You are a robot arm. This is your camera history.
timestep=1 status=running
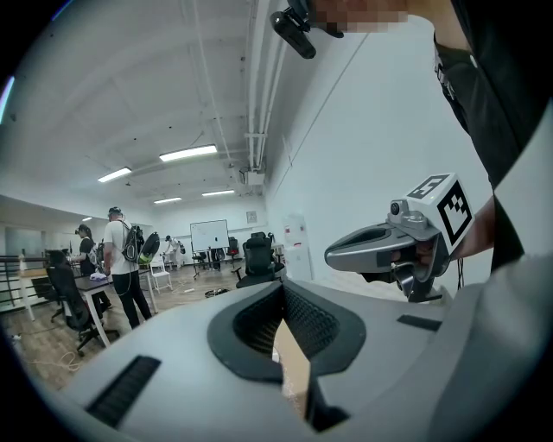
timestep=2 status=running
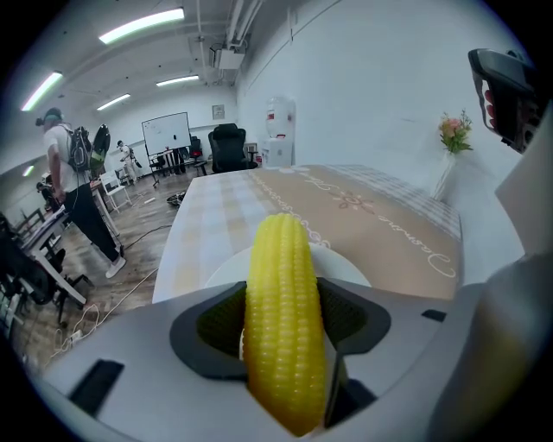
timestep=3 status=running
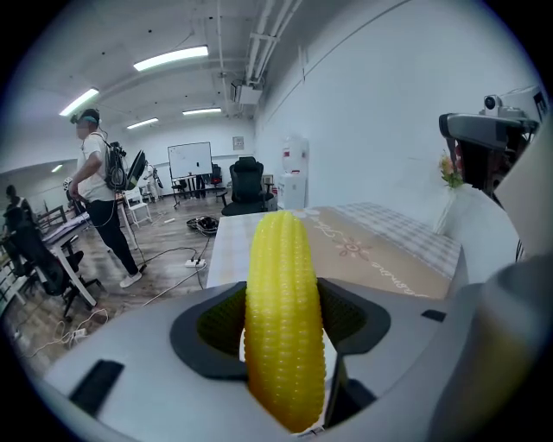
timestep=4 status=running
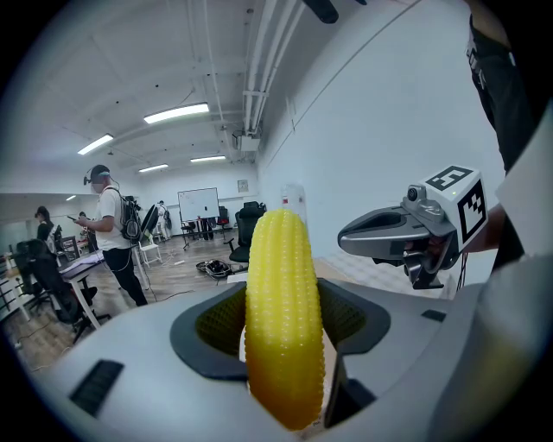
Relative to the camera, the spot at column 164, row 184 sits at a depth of 444 centimeters.
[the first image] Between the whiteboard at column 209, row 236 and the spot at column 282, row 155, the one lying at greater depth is the whiteboard at column 209, row 236.
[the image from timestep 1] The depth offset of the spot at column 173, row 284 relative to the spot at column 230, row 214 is -215 centimeters.
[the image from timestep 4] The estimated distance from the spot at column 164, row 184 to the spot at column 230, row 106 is 440 centimeters.
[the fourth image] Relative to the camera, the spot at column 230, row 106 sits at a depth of 247 centimeters.
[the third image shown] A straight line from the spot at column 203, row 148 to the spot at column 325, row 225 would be 411 centimeters long.
